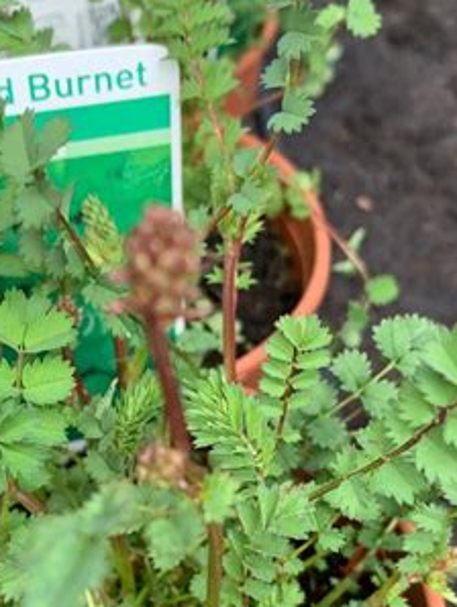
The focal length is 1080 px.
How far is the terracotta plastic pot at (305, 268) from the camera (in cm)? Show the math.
Edge pixels: (259, 138), (251, 387)
Real size ≈ 7.7 cm
Apparent size = √((259 - 251)² + (387 - 138)²) = 249 px
Distance from the camera = focal length × real size / apparent size = 1080 × 7.7 / 249 = 33.4 cm
